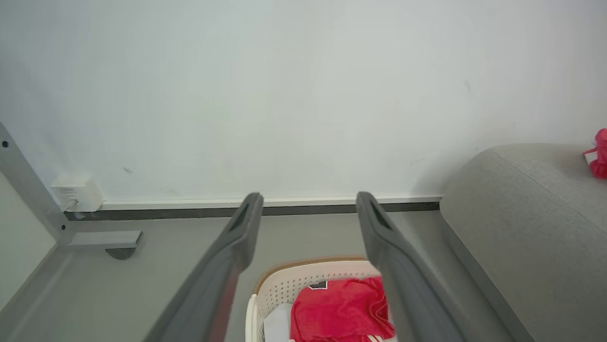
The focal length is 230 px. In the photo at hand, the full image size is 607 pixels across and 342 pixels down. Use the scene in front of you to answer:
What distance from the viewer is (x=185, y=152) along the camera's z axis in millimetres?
600

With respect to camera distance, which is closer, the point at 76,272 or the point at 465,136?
the point at 76,272

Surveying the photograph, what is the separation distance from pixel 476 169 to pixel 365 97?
32.8 cm

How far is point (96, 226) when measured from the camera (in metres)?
0.659

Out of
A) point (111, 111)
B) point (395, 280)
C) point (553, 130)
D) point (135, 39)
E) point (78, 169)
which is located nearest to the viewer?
point (395, 280)

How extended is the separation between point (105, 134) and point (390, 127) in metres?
0.726

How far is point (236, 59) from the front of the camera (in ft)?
1.600

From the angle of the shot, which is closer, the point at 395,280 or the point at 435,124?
the point at 395,280

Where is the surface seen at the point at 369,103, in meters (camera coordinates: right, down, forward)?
(0.164, -0.198, 0.582)

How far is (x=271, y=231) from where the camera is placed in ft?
2.335

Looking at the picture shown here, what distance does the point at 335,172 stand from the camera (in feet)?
2.287

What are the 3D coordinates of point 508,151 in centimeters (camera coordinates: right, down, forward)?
(47.8, -7.0, 52.4)

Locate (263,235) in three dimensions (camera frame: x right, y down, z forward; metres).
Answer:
(-0.122, 0.162, 0.691)

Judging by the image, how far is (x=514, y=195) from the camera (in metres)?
0.462

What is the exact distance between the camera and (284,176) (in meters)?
0.683

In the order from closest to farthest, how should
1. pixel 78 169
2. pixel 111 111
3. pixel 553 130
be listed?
pixel 111 111 < pixel 78 169 < pixel 553 130

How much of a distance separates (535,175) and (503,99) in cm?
27.8

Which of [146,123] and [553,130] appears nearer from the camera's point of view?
[146,123]

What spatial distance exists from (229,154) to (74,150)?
0.387 meters

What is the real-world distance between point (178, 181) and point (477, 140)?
0.893m

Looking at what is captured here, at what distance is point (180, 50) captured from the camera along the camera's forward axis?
465 mm

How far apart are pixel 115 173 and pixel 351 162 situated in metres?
0.656

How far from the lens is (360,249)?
67.9cm
